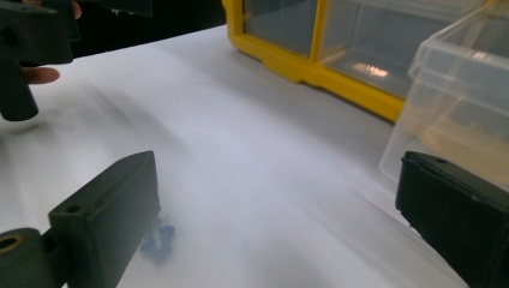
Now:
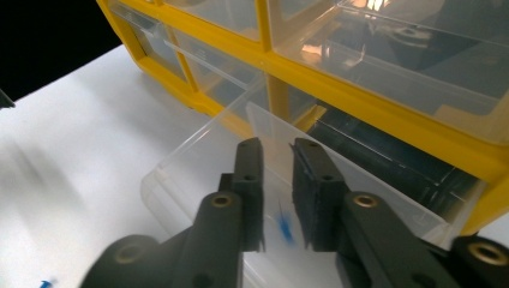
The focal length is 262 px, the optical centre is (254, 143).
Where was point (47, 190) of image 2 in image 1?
[136, 128]
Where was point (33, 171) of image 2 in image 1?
[117, 110]
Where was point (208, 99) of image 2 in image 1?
[327, 70]
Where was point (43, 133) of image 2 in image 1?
[127, 82]
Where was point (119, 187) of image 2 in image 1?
[227, 137]
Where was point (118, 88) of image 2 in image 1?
[207, 58]
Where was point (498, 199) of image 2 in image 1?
out of view
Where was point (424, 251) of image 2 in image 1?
on the gripper
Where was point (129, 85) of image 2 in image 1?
[219, 58]
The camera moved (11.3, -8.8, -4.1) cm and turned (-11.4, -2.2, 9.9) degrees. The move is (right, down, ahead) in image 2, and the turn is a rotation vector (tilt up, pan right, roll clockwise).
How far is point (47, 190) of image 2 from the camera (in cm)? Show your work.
Match in image 1: (136, 128)
Lens distortion: small
Corrected for the turn = (136, 128) rotated by (11.4, 2.2, -9.9) degrees = (140, 96)
Parallax in y = 96 - 190 = -94 px
Pixels from centre = 96 - 143 = -47 px
Depth = (focal length * move down - pixels from centre * move ahead) / parallax = (262 * (-8.8) - (-47) * (-4.1)) / (-94) = (-2305.6 - 192.7) / (-94) = -2498.3 / (-94) = 26.6 cm
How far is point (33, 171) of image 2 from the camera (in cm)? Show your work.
Match in image 1: (117, 110)
Lens distortion: small
Corrected for the turn = (117, 110) rotated by (11.4, 2.2, -9.9) degrees = (117, 81)
Parallax in y = 81 - 171 = -90 px
Pixels from centre = 81 - 143 = -62 px
Depth = (focal length * move down - pixels from centre * move ahead) / parallax = (262 * (-8.8) - (-62) * (-4.1)) / (-90) = (-2305.6 - 254.2) / (-90) = -2559.8 / (-90) = 28.4 cm
